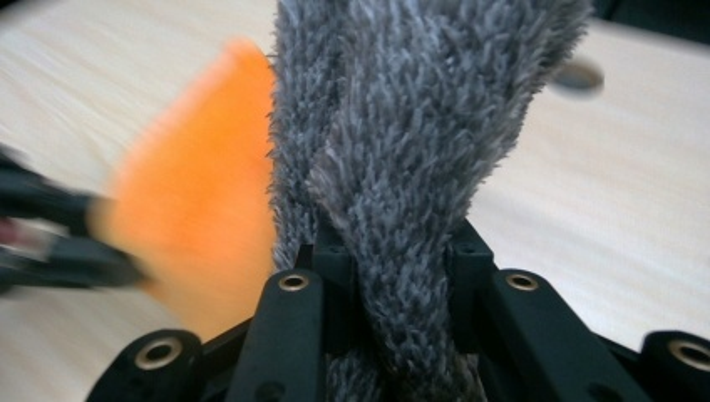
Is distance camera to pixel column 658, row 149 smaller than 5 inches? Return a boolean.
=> false
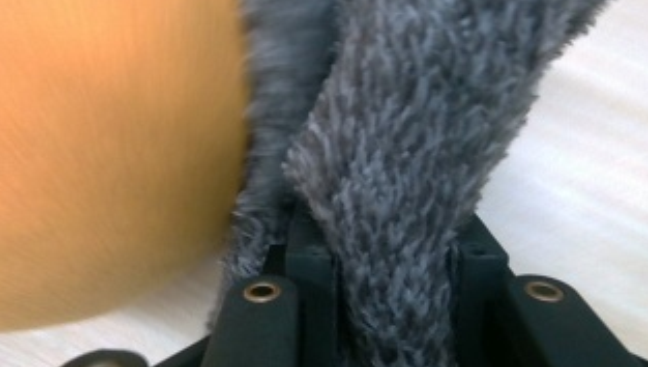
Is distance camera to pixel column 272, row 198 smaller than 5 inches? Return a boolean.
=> true
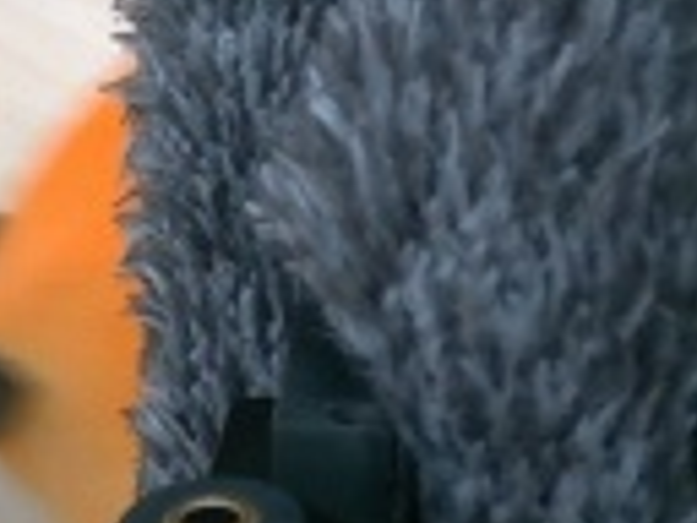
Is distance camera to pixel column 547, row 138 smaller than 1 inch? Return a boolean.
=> false
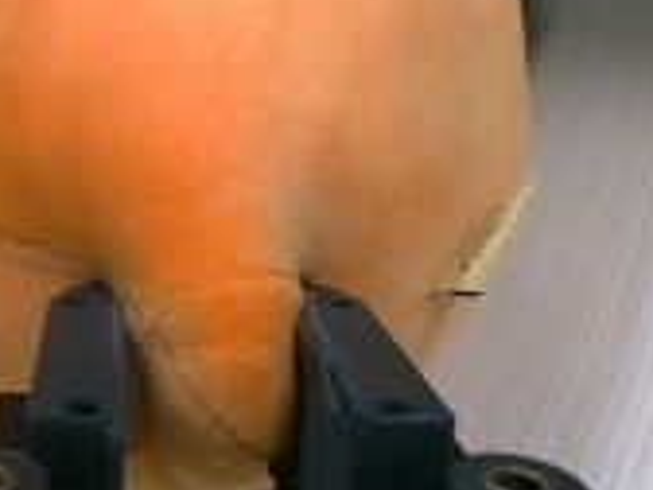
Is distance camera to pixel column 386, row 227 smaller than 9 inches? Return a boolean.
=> true
